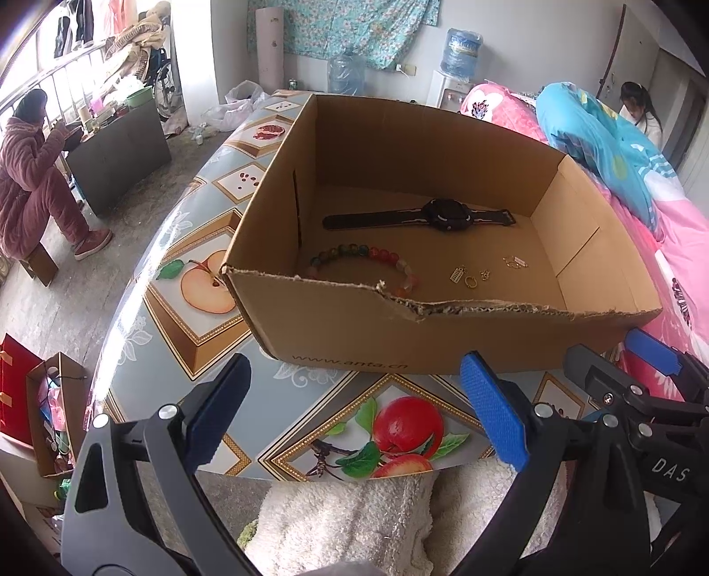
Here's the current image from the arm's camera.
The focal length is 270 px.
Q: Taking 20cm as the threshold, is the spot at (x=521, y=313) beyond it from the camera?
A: nope
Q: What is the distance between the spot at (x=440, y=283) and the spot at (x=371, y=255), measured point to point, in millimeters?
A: That's roughly 68mm.
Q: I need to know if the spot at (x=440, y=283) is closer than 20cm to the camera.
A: nope
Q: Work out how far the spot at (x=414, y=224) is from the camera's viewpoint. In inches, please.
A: Looks like 11.0in.
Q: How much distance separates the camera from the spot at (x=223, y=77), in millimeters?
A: Somewhere near 1222mm.
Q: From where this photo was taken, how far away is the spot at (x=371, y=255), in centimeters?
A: About 24.6cm.
